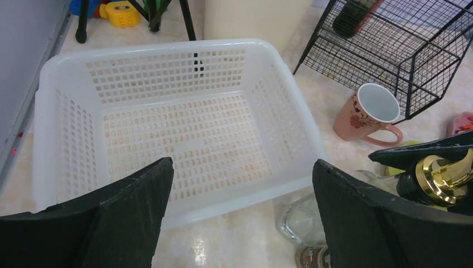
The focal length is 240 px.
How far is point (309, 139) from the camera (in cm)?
35.2
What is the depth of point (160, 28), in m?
0.53
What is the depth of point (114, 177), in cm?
36.3
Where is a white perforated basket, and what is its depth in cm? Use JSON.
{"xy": [150, 47], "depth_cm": 35.7}
